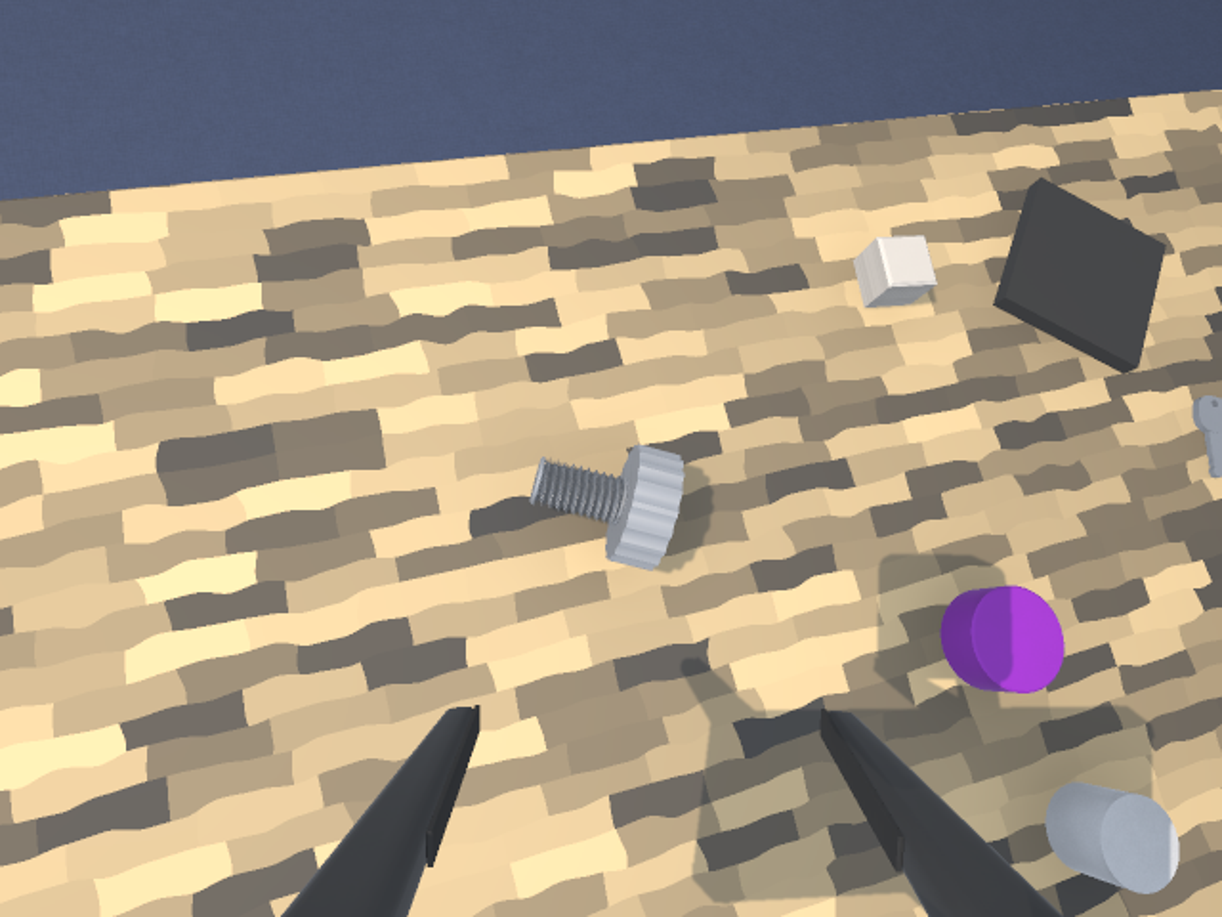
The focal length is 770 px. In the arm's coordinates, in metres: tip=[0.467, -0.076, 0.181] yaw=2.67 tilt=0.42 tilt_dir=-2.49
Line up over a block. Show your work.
Block: pixel (894, 272)
Spot straight below the gripper: (547, 683)
Error right in the picture ≈ 0.153 m
Error up in the picture ≈ 0.186 m
Picture right, in the arm's axes = (cos(yaw), sin(yaw)) = (cos(2.67), sin(2.67)) = (-0.891, 0.454)
Picture up, in the arm's axes = (-sin(yaw), cos(yaw)) = (-0.454, -0.891)
Move = error right × picture right + error up × picture up = 0.153 × (-0.891, 0.454) + 0.186 × (-0.454, -0.891) = (-0.221, -0.096) m
New position = tip + move = (0.467, -0.076) + (-0.221, -0.096) = (0.246, -0.172) m
Distance to move = √((-0.221)² + (-0.096)²) = 0.241 m
Lined up already (within 0.02 m)? 0.241 ≥ 0.02, so no
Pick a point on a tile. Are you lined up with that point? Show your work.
Tile: pixel (1081, 276)
Spot straight below the gripper: (547, 683)
Error right in the picture ≈ 0.272 m
Error up in the picture ≈ 0.206 m
Picture right, in the arm's axes = (cos(yaw), sin(yaw)) = (cos(2.67), sin(2.67)) = (-0.891, 0.454)
Picture up, in the arm's axes = (-sin(yaw), cos(yaw)) = (-0.454, -0.891)
Move = error right × picture right + error up × picture up = 0.272 × (-0.891, 0.454) + 0.206 × (-0.454, -0.891) = (-0.336, -0.060) m
New position = tip + move = (0.467, -0.076) + (-0.336, -0.060) = (0.131, -0.136) m
Distance to move = √((-0.336)² + (-0.060)²) = 0.341 m
Lined up (within 0.02 m)? 0.341 ≥ 0.02, so no
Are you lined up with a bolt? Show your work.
Bolt: pixel (621, 501)
Spot straight below the gripper: (547, 683)
Error right in the picture ≈ 0.023 m
Error up in the picture ≈ 0.069 m
Picture right, in the arm's axes = (cos(yaw), sin(yaw)) = (cos(2.67), sin(2.67)) = (-0.891, 0.454)
Picture up, in the arm's axes = (-sin(yaw), cos(yaw)) = (-0.454, -0.891)
Move = error right × picture right + error up × picture up = 0.023 × (-0.891, 0.454) + 0.069 × (-0.454, -0.891) = (-0.052, -0.051) m
New position = tip + move = (0.467, -0.076) + (-0.052, -0.051) = (0.415, -0.127) m
Distance to move = √((-0.052)² + (-0.051)²) = 0.073 m
Lined up (within 0.02 m)? 0.073 ≥ 0.02, so no
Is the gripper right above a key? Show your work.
Key: pixel (1211, 428)
Spot straight below the gripper: (547, 683)
Error right in the picture ≈ 0.344 m
Error up in the picture ≈ 0.129 m
Picture right, in the arm's axes = (cos(yaw), sin(yaw)) = (cos(2.67), sin(2.67)) = (-0.891, 0.454)
Picture up, in the arm's axes = (-sin(yaw), cos(yaw)) = (-0.454, -0.891)
Move = error right × picture right + error up × picture up = 0.344 × (-0.891, 0.454) + 0.129 × (-0.454, -0.891) = (-0.365, 0.041) m
New position = tip + move = (0.467, -0.076) + (-0.365, 0.041) = (0.102, -0.035) m
Distance to move = √((-0.365)² + 0.041²) = 0.367 m
Lined up (within 0.02 m)? 0.367 ≥ 0.02, so no
